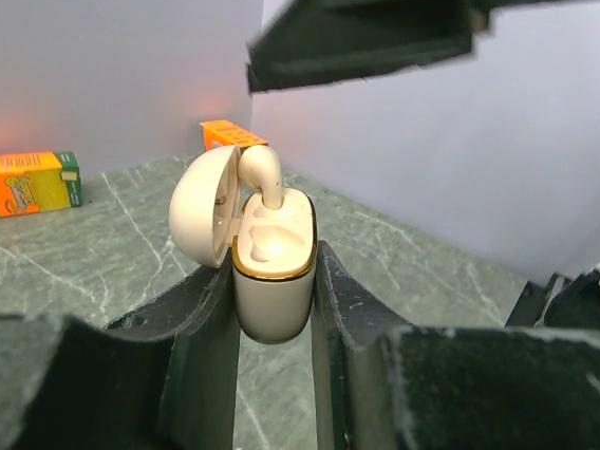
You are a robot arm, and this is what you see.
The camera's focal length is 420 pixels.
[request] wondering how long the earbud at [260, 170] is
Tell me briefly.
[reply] Roughly 0.019m.
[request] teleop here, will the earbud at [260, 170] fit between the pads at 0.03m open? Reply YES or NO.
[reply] YES.
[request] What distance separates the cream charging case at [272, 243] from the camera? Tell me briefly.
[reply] 0.117m from the camera.
